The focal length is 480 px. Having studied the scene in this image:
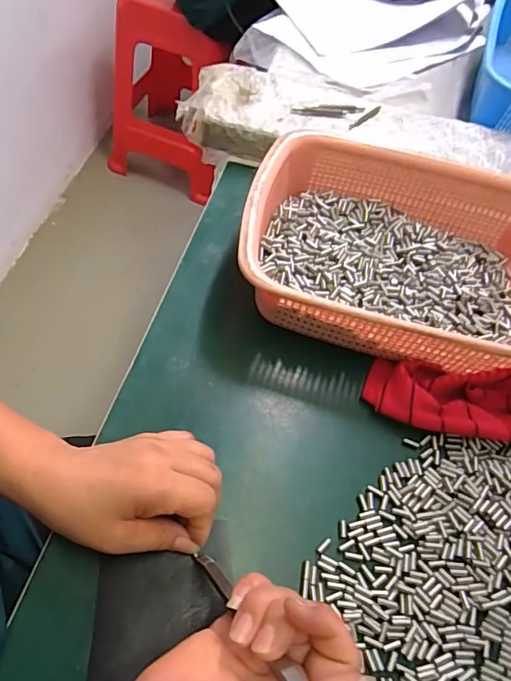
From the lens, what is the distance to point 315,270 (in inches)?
17.89

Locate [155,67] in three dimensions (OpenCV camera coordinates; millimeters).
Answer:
(-318, -815, 1570)

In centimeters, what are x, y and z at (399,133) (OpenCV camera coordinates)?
(15.8, -22.8, 60.2)

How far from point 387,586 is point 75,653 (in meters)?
0.219

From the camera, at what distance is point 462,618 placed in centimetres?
32.6

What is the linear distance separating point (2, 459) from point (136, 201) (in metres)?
1.404

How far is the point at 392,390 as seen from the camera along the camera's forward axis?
0.418 meters

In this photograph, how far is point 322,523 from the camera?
351 millimetres

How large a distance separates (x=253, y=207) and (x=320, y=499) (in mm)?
252

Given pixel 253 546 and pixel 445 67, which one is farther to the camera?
pixel 445 67

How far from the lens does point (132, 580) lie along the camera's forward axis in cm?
30.7

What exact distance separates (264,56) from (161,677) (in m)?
0.776

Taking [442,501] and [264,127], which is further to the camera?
[264,127]

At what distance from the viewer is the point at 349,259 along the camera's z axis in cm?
47.4

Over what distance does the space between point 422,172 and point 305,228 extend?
13.3 cm

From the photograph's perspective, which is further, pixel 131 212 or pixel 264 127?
pixel 131 212

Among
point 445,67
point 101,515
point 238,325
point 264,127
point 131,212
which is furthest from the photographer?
point 131,212

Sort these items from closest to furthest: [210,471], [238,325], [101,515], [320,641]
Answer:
[320,641] < [101,515] < [210,471] < [238,325]

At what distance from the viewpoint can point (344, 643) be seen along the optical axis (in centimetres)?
21.9

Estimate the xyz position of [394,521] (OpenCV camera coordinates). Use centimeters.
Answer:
(10.4, 14.0, 36.0)

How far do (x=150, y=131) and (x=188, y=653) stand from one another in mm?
1550

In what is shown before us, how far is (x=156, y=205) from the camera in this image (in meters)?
1.560

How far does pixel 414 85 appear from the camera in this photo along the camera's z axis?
717mm
